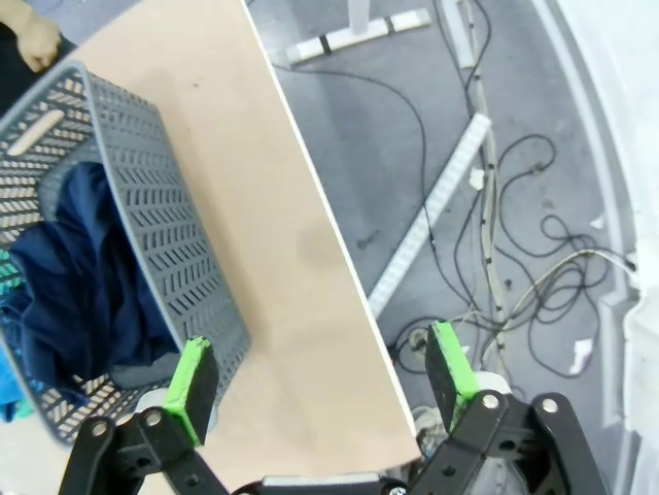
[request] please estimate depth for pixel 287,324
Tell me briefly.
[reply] The camera is separated from pixel 287,324 by 0.355 m.
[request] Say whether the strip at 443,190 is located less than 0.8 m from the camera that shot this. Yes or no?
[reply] no
